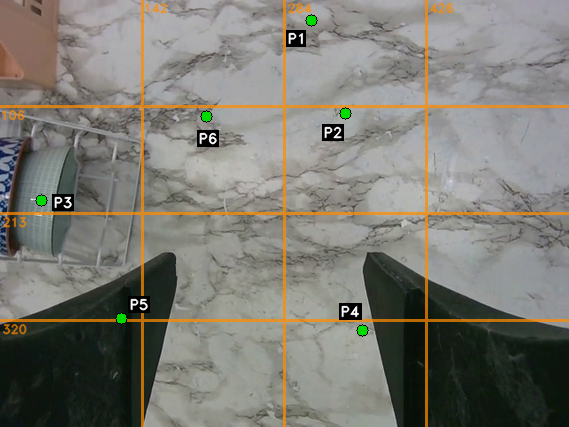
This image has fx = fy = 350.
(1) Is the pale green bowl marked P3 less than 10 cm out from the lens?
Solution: no
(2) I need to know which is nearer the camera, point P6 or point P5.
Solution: point P5
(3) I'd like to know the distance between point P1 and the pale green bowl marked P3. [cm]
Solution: 31.1 cm
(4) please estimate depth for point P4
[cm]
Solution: 36.7 cm
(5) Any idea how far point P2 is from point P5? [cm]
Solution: 31.2 cm
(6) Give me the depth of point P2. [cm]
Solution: 35.8 cm
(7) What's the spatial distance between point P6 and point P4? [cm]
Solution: 29.0 cm
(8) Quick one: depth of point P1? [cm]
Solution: 36.1 cm
